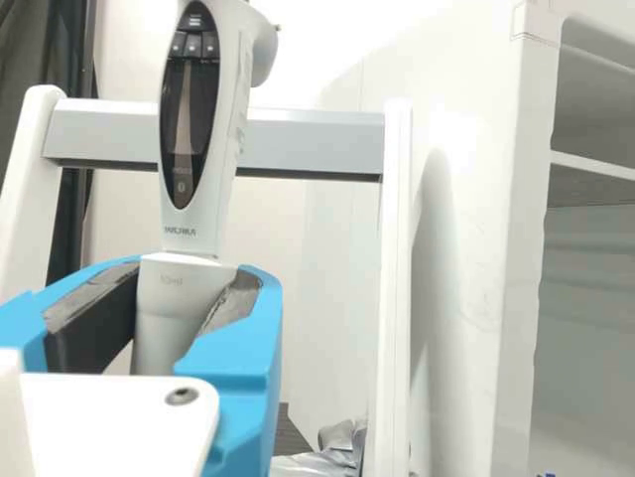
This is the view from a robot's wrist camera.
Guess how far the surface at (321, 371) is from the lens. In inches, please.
I'd estimate 19.4 inches.
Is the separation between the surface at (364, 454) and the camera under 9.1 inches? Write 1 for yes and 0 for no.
0
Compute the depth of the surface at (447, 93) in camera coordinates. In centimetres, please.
Roughly 33.1 centimetres from the viewpoint.
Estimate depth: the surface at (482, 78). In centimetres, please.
Estimated at 29.9 centimetres.
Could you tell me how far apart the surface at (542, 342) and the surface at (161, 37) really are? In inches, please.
Around 46.4 inches.
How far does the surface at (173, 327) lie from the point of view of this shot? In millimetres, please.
Maybe 116 millimetres.
